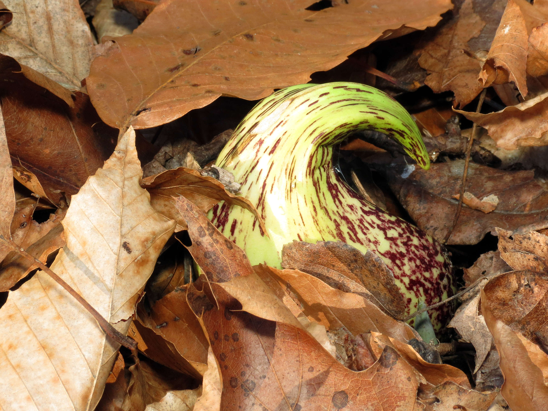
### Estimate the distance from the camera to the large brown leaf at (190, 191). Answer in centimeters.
24.9 centimetres

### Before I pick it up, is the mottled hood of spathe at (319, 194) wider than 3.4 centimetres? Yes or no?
yes

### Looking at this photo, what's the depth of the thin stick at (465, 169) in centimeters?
30.1 centimetres

